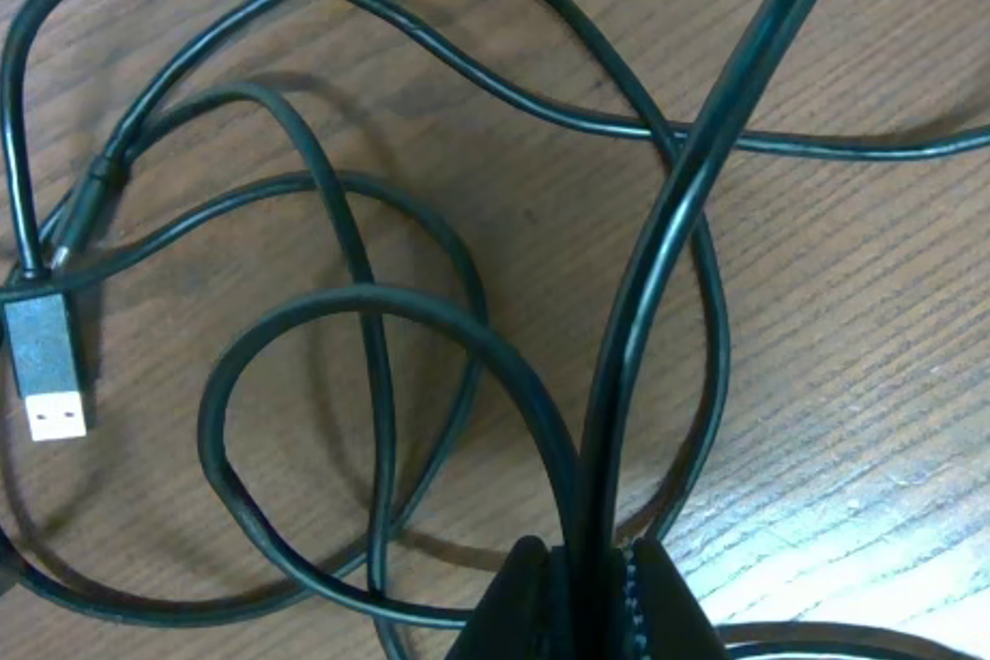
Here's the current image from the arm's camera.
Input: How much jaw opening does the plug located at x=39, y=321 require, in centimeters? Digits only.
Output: 1.6
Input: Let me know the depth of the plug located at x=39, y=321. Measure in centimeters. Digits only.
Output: 18.2
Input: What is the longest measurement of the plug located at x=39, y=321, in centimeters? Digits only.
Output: 3.7
